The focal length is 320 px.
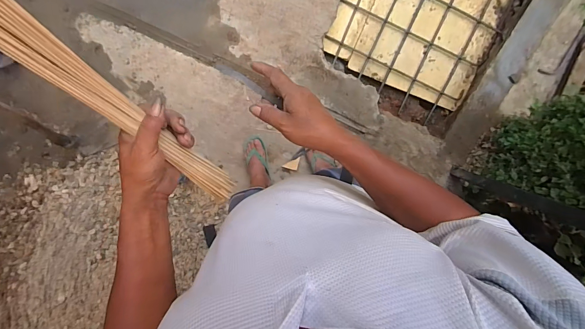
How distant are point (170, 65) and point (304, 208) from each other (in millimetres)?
1317

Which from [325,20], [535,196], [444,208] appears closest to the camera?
[444,208]

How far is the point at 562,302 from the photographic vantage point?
9.93 inches

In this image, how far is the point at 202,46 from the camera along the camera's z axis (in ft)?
4.798

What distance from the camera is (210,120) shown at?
4.852ft

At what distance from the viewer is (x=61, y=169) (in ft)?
5.031

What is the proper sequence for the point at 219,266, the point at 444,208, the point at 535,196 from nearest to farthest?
the point at 219,266 → the point at 444,208 → the point at 535,196

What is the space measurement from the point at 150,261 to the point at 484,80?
1.468 meters

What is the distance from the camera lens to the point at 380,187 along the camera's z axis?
1.457 ft

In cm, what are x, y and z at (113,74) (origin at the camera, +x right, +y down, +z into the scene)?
(-81.0, -40.8, 146.2)

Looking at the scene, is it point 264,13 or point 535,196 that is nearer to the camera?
point 535,196

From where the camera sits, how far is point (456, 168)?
4.390 ft

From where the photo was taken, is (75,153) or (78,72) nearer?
(78,72)

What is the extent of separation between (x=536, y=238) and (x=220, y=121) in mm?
1250

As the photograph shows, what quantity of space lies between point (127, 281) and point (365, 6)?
4.912ft

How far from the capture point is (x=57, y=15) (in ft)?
4.791

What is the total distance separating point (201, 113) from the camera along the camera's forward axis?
1478 millimetres

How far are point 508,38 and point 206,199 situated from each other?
58.86 inches

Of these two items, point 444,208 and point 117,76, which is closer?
point 444,208

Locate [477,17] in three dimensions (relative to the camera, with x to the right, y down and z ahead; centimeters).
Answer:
(82.8, -65.8, 144.6)

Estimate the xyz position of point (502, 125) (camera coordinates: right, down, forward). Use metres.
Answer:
(0.872, -0.160, 1.337)

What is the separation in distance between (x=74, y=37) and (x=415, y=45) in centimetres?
155.8

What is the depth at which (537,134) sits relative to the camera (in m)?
1.062
